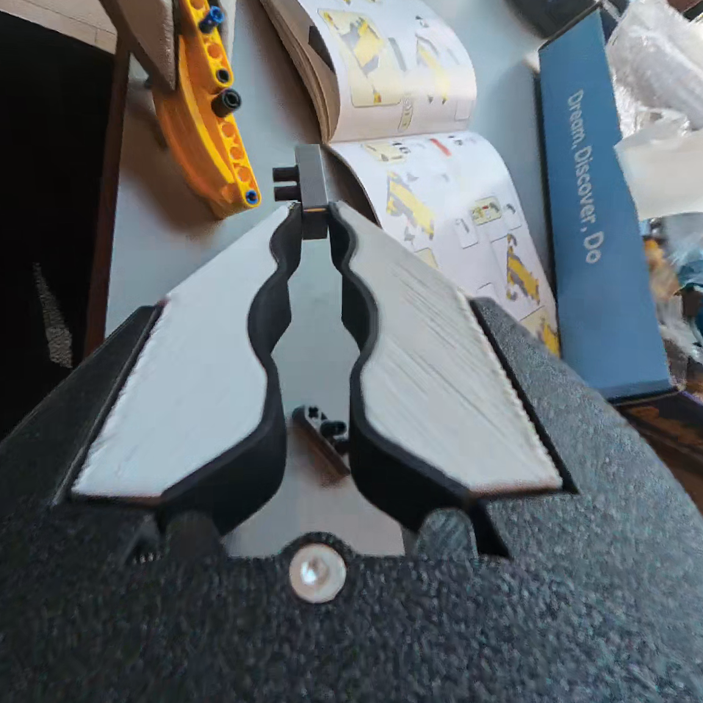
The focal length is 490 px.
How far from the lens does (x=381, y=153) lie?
23.6 centimetres

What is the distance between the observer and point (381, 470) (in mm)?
76

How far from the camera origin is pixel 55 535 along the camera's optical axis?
61 mm

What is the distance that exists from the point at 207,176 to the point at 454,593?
14.6 cm

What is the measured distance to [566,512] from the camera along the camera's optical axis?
68mm

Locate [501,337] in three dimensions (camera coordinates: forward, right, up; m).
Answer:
(0.091, 0.027, 0.004)

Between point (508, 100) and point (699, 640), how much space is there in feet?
1.239

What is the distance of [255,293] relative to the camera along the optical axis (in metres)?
0.097

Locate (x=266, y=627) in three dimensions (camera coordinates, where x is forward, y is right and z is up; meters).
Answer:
(0.053, -0.008, -0.026)

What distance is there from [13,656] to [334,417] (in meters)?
0.147

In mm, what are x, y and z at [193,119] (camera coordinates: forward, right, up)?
(147, -52, 76)

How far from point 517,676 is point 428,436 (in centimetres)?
2.9

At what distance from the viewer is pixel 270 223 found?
117 mm

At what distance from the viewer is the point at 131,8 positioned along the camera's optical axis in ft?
0.417

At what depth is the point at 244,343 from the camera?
3.41 inches

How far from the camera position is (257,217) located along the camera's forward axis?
0.632ft
